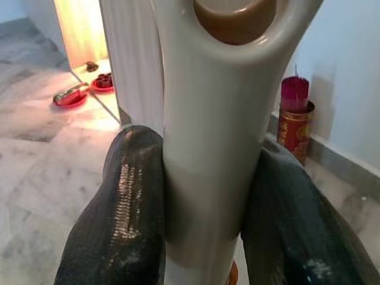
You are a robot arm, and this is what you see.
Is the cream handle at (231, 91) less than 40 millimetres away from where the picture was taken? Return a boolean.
False
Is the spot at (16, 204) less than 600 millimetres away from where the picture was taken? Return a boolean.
False
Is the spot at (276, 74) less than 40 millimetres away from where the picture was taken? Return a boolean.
False
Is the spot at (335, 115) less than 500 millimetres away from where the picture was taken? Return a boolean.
False
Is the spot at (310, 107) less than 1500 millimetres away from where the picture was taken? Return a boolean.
True
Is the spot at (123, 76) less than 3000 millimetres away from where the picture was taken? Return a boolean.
True
